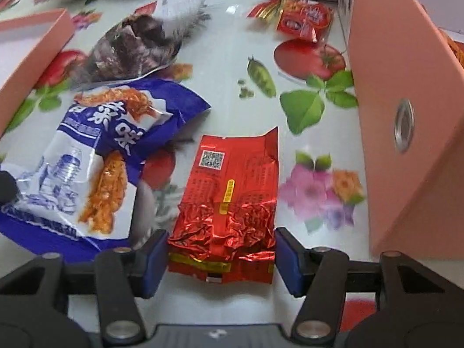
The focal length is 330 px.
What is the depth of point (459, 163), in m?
0.094
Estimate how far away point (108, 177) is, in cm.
17.6
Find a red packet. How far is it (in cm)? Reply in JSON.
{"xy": [222, 240], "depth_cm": 13.6}
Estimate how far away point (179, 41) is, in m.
0.294
